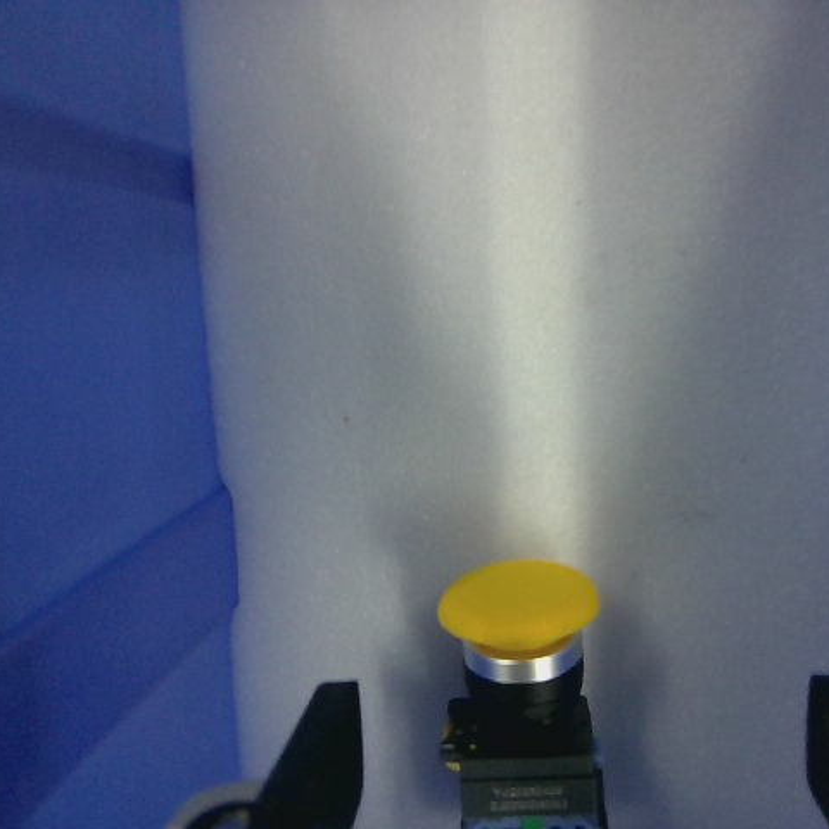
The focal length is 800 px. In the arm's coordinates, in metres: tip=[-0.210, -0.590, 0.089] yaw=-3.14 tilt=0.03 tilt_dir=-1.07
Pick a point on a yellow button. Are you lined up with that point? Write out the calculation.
Yellow button: at (515, 608)
Where the gripper would land: (573, 643)
Offset right in the image ≈ -0.014 m
Offset up in the image ≈ 0.007 m
Image right, in the arm's axes = (cos(yaw), sin(yaw)) = (cos(-3.14), sin(-3.14)) = (-1.000, -0.002)
Image up, in the arm's axes = (-sin(yaw), cos(yaw)) = (0.002, -1.000)
Move = offset right × image right + offset up × image up = -0.014 × (-1.000, -0.002) + 0.007 × (0.002, -1.000) = (0.014, -0.007) m
Target = tip + move = (-0.210, -0.590) + (0.014, -0.007) = (-0.196, -0.597) m
Length of the move = √(0.014² + (-0.007)²) = 0.016 m
Lined up (within 0.02 m)? 0.016 < 0.02, so yes
